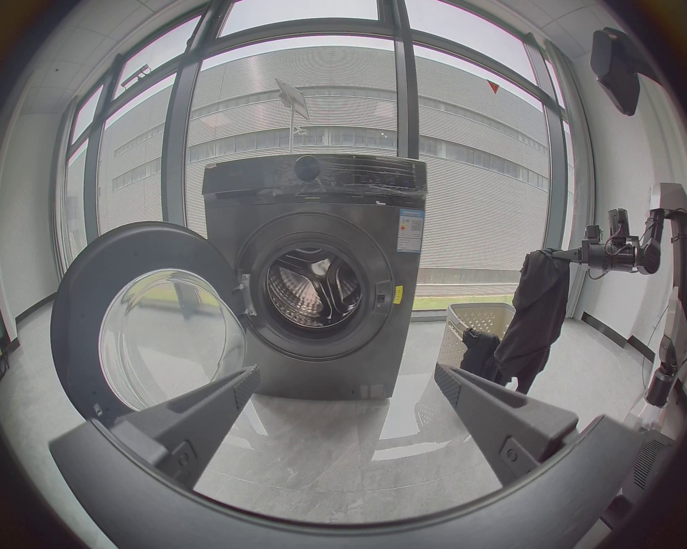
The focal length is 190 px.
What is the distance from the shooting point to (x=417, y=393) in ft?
2.247

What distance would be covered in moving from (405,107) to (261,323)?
1.235 m

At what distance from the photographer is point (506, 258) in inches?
46.08

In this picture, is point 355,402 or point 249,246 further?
point 355,402

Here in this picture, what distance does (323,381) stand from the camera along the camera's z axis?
606mm

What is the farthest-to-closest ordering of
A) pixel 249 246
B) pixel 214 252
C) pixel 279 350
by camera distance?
pixel 279 350 → pixel 249 246 → pixel 214 252

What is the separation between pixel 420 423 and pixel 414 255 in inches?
24.37

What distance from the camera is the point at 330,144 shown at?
931 mm

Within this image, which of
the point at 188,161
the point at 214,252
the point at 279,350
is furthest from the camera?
the point at 188,161

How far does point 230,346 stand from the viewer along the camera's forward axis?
362 mm

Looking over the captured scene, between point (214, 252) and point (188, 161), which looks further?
point (188, 161)

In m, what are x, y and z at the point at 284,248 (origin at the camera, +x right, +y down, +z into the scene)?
(-0.152, -0.067, 0.463)

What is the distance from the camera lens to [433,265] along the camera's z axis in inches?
46.05

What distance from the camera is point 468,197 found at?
1021 millimetres

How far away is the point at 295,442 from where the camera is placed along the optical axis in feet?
1.575

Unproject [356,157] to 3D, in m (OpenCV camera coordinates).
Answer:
(0.032, -0.282, 0.399)

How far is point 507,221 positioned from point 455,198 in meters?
0.522

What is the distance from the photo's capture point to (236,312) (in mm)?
448

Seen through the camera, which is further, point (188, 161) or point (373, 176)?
point (188, 161)

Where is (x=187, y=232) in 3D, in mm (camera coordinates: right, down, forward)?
(-309, -83, 298)

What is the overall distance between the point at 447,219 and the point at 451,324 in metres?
0.722

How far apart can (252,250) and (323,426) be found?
63.9 cm

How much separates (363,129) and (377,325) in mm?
1060
